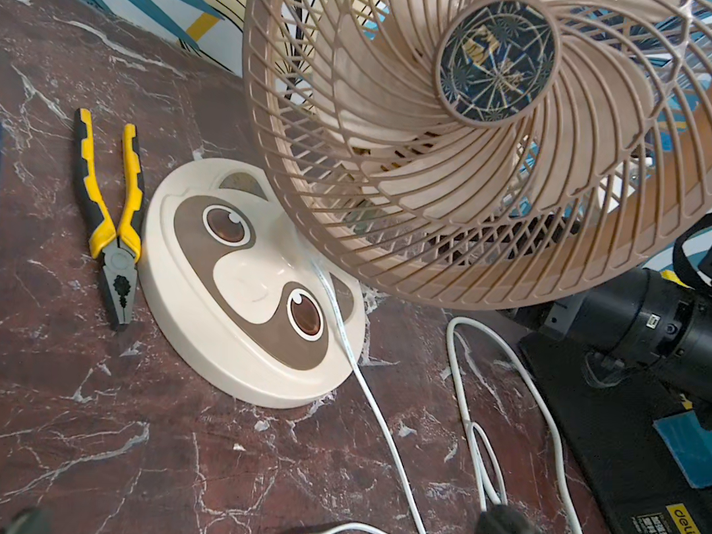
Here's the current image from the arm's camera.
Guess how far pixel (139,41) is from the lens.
42.7 centimetres

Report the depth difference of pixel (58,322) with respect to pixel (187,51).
-23.4 centimetres

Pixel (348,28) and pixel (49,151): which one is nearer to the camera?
Pixel (348,28)

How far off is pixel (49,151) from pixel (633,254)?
37.2 centimetres

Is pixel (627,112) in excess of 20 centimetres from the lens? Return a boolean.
True

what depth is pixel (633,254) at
26.2 centimetres

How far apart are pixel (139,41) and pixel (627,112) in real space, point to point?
42.2 centimetres

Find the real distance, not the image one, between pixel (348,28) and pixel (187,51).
31.0 centimetres

